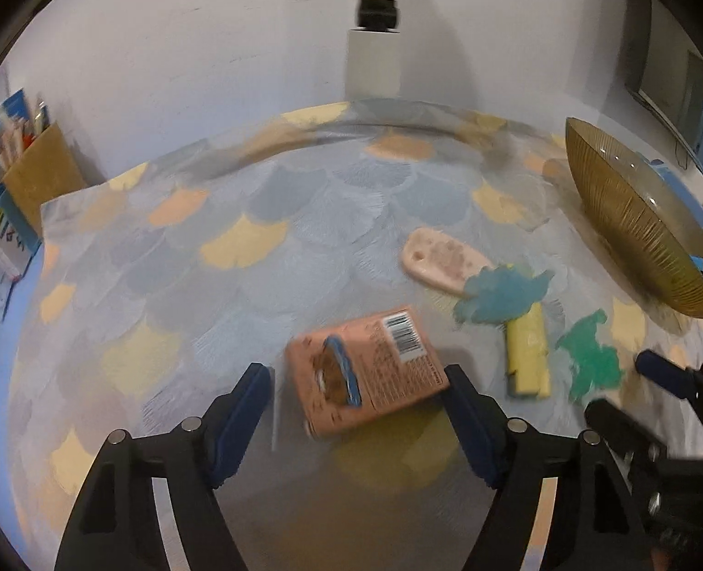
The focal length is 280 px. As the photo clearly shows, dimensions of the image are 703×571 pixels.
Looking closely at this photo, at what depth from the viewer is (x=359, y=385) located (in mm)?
98

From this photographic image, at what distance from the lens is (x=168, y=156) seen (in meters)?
0.198

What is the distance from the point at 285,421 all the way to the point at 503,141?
12.86 inches

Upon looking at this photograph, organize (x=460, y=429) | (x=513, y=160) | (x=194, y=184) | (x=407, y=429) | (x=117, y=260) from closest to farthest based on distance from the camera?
(x=460, y=429), (x=407, y=429), (x=117, y=260), (x=194, y=184), (x=513, y=160)

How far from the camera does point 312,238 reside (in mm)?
163

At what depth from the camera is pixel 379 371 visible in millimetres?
102

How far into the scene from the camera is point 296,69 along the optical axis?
0.731ft

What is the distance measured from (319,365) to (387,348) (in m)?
0.027

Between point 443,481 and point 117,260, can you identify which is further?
point 117,260

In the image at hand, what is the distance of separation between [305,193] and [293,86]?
0.537ft

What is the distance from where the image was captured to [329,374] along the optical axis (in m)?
0.101

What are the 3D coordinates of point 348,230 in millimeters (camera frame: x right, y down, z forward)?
(-2, -32, 163)

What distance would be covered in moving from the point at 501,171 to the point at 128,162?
41.8cm

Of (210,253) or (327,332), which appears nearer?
(327,332)

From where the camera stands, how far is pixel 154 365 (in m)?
0.117

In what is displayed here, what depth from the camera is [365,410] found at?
9.3 centimetres

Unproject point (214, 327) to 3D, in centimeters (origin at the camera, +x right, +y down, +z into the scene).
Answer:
(-7.0, 2.1, 13.2)

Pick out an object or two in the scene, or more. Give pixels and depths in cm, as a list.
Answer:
- tabletop (273,207): 17.7 cm
- pink box (365,370): 10.2 cm
